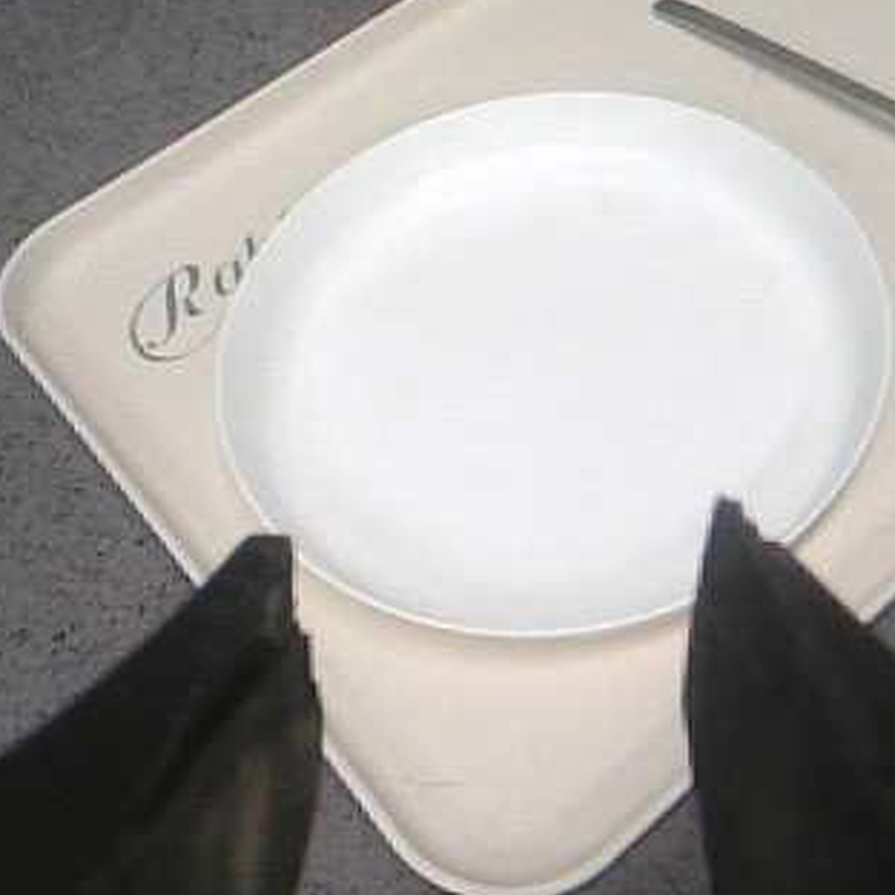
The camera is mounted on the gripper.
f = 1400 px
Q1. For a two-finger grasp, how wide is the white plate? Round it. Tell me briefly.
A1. Best guess: 18 centimetres.

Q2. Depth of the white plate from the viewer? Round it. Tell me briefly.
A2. 40 centimetres, roughly.

